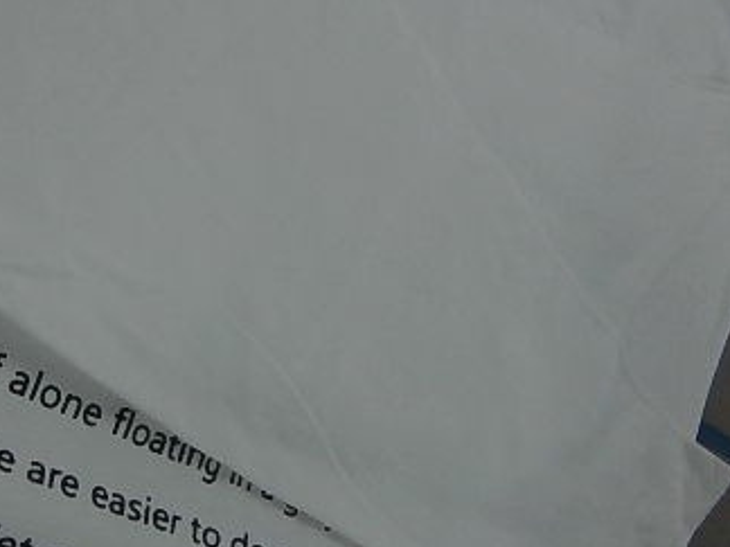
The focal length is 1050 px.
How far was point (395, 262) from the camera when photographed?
1.269 ft

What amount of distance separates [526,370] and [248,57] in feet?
0.57

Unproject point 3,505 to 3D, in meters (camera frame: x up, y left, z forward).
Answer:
(-0.065, 0.100, 0.281)

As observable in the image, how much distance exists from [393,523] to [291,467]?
0.170 ft

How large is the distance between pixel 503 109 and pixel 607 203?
7.4 cm

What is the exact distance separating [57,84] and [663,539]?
33.4 centimetres

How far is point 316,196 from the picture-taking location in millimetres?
362

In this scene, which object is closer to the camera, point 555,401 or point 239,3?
point 239,3

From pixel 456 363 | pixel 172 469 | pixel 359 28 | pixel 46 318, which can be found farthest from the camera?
pixel 456 363

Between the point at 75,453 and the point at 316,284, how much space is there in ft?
0.34

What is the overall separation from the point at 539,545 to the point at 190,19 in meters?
0.25

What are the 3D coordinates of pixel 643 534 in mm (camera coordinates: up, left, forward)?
(-114, -120, 473)

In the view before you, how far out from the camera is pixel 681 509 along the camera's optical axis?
1.606 feet

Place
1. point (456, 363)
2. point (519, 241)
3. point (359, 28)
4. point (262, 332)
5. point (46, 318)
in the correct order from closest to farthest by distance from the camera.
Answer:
point (46, 318), point (262, 332), point (359, 28), point (456, 363), point (519, 241)

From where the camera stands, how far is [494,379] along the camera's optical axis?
41.9cm

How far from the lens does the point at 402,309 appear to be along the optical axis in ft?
1.27

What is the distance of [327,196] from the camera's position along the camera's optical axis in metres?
0.37

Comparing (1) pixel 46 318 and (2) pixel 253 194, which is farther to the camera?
(2) pixel 253 194

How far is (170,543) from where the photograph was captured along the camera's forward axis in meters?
0.32

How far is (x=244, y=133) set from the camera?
1.123ft

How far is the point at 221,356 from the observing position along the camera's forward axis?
332mm

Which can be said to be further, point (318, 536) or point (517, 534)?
point (517, 534)

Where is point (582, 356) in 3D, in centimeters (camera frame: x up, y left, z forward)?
(-3.5, -9.1, 45.6)
